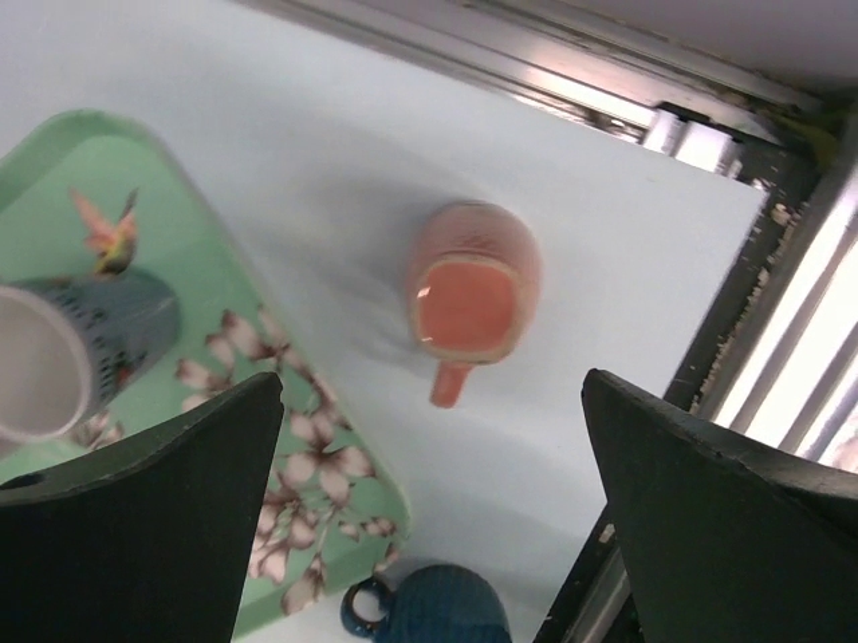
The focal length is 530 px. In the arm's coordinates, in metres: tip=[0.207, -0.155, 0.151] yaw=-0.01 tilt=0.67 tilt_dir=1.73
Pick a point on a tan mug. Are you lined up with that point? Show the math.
Tan mug: pixel (475, 275)
Going straight down, the gripper lands at: (449, 340)
Error right in the image ≈ 0.010 m
Error up in the image ≈ 0.025 m
Image right, in the arm's axes = (cos(yaw), sin(yaw)) = (cos(-0.01), sin(-0.01)) = (1.000, -0.010)
Image up, in the arm's axes = (-sin(yaw), cos(yaw)) = (0.010, 1.000)
Move = error right × image right + error up × image up = 0.010 × (1.000, -0.010) + 0.025 × (0.010, 1.000) = (0.010, 0.025) m
Goal = tip + move = (0.207, -0.155) + (0.010, 0.025) = (0.217, -0.130) m
Length of the move = √(0.010² + 0.025²) = 0.027 m
Lined up (within 0.02 m)? 0.027 ≥ 0.02, so no
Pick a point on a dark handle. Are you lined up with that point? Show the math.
Dark handle: pixel (346, 608)
Going straight down, the gripper lands at: (449, 340)
Error right in the image ≈ -0.067 m
Error up in the image ≈ -0.182 m
Image right, in the arm's axes = (cos(yaw), sin(yaw)) = (cos(-0.01), sin(-0.01)) = (1.000, -0.010)
Image up, in the arm's axes = (-sin(yaw), cos(yaw)) = (0.010, 1.000)
Move = error right × image right + error up × image up = -0.067 × (1.000, -0.010) + (-0.182) × (0.010, 1.000) = (-0.069, -0.181) m
Goal = tip + move = (0.207, -0.155) + (-0.069, -0.181) = (0.138, -0.336) m
Length of the move = √((-0.069)² + (-0.181)²) = 0.194 m
Lined up (within 0.02 m)? 0.194 ≥ 0.02, so no
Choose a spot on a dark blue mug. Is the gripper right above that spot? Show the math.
Dark blue mug: pixel (443, 603)
Going straight down, the gripper lands at: (449, 340)
Error right in the image ≈ -0.010 m
Error up in the image ≈ -0.175 m
Image right, in the arm's axes = (cos(yaw), sin(yaw)) = (cos(-0.01), sin(-0.01)) = (1.000, -0.010)
Image up, in the arm's axes = (-sin(yaw), cos(yaw)) = (0.010, 1.000)
Move = error right × image right + error up × image up = -0.010 × (1.000, -0.010) + (-0.175) × (0.010, 1.000) = (-0.012, -0.175) m
Goal = tip + move = (0.207, -0.155) + (-0.012, -0.175) = (0.195, -0.330) m
Length of the move = √((-0.012)² + (-0.175)²) = 0.175 m
Lined up (within 0.02 m)? 0.175 ≥ 0.02, so no
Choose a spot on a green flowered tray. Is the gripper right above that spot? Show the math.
Green flowered tray: pixel (335, 515)
Going straight down, the gripper lands at: (449, 340)
Error right in the image ≈ -0.081 m
Error up in the image ≈ -0.139 m
Image right, in the arm's axes = (cos(yaw), sin(yaw)) = (cos(-0.01), sin(-0.01)) = (1.000, -0.010)
Image up, in the arm's axes = (-sin(yaw), cos(yaw)) = (0.010, 1.000)
Move = error right × image right + error up × image up = -0.081 × (1.000, -0.010) + (-0.139) × (0.010, 1.000) = (-0.082, -0.138) m
Goal = tip + move = (0.207, -0.155) + (-0.082, -0.138) = (0.125, -0.293) m
Length of the move = √((-0.082)² + (-0.138)²) = 0.161 m
Lined up (within 0.02 m)? 0.161 ≥ 0.02, so no
